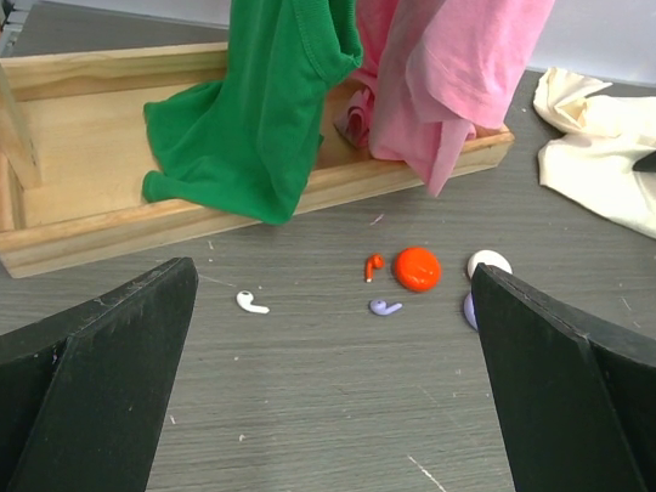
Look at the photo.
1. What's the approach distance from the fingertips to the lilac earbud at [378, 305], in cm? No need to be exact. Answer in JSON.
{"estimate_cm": 15}
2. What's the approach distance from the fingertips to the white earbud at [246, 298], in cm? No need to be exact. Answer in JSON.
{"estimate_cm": 14}
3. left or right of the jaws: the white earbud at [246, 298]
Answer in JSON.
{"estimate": "left"}
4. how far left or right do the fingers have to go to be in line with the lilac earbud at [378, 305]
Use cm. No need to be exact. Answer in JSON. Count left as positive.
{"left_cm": -4}
